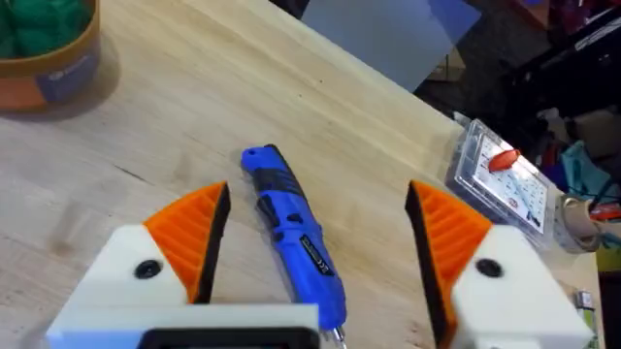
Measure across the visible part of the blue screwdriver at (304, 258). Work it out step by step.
Actual size ≈ 20.2 cm
Edge pixels: (261, 146), (332, 328)
Size in the image = √((332 - 261)² + (328 - 146)²) = 195 px
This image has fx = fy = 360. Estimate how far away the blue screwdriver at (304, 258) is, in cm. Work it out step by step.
Depth = focal length × actual size / size in the image = 360 × 20.2 / 195 = 37.3 cm
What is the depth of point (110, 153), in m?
0.35
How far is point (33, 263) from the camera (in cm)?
29.4
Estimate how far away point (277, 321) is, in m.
0.09
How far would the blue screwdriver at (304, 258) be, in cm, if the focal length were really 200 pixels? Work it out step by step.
Depth = focal length × actual size / size in the image = 200 × 20.2 / 195 = 20.7 cm
